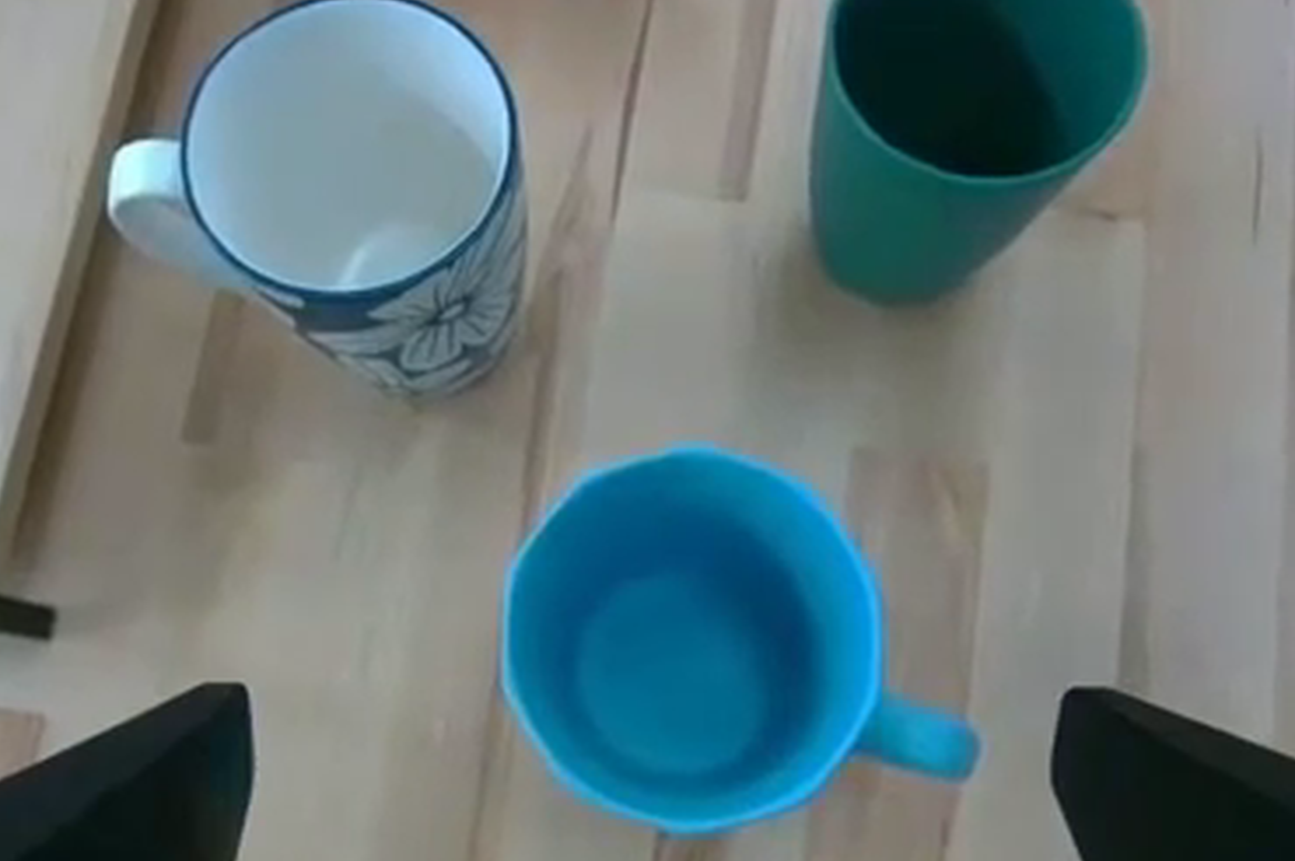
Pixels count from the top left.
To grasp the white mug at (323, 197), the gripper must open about 9 cm.
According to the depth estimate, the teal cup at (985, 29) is 32 cm from the camera.
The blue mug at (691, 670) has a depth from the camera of 35 cm.
